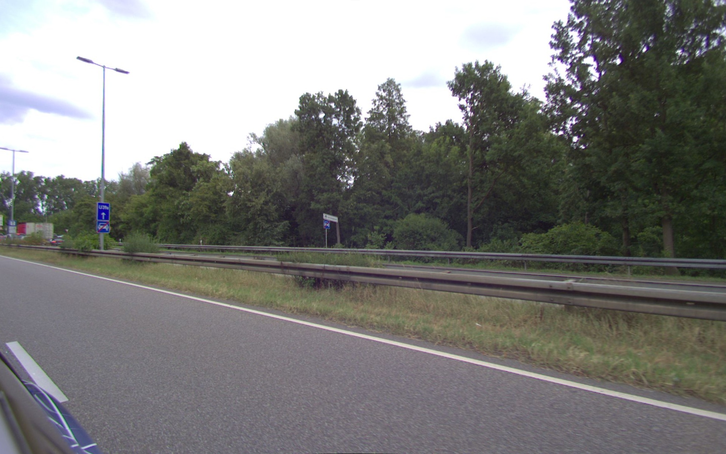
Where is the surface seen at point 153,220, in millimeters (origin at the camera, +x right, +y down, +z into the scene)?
(-33027, -813, 61209)

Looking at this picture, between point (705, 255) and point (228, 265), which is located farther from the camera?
point (705, 255)

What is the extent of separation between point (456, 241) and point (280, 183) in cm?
2024

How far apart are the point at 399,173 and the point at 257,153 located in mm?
17734

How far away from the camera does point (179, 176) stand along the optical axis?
53526 millimetres

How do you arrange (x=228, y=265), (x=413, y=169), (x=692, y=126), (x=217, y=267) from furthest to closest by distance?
1. (x=413, y=169)
2. (x=692, y=126)
3. (x=217, y=267)
4. (x=228, y=265)

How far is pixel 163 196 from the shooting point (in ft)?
175

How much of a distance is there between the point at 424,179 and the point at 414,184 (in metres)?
1.89

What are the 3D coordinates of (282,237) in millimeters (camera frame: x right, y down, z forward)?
(-7639, 1103, 38339)

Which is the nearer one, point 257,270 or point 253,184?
point 257,270

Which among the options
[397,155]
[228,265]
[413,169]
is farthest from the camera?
[397,155]

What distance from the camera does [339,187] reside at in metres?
41.1

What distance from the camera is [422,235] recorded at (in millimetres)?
25817

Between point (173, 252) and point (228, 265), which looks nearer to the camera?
point (228, 265)

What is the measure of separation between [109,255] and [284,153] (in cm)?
3059

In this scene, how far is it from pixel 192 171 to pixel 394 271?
1890 inches

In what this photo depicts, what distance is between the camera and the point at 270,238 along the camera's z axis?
3723 centimetres

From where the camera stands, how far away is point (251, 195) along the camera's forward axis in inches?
1477

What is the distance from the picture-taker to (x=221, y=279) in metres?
10.2

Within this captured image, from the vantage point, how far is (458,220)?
3868 cm

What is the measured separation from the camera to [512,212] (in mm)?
36046

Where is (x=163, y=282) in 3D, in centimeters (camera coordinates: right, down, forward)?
(-552, 156, 1073)

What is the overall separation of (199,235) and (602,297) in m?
47.8
